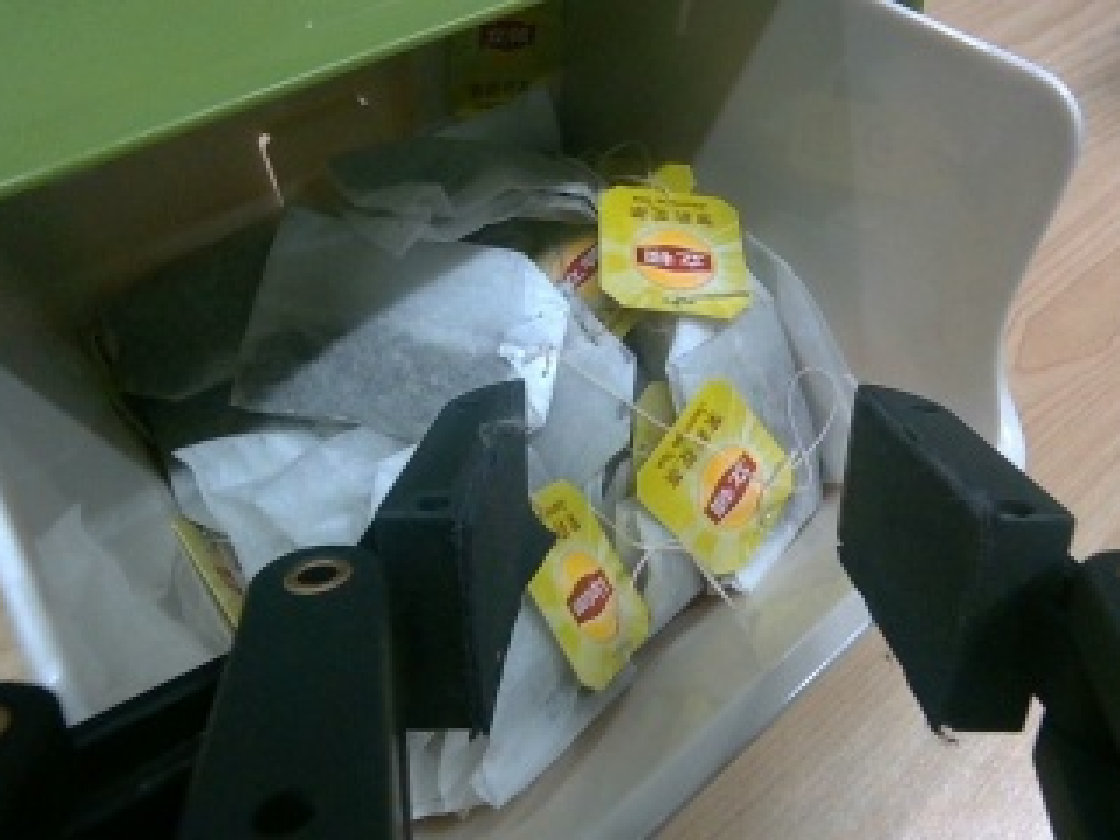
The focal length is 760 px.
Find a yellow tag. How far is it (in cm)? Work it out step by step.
Location: (715, 474)
Edge pixels: (668, 531), (765, 435)
Span in the image = √((765 − 668)² + (531 − 435)²) = 136 px
True span ≈ 2.7 cm
Distance from the camera = focal length × true span / span in the image = 760 × 2.7 / 136 = 15.1 cm
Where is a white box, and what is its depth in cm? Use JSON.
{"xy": [880, 134], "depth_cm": 13.0}
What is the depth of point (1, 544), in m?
0.07
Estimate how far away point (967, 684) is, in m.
0.08
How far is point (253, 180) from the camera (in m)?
0.17
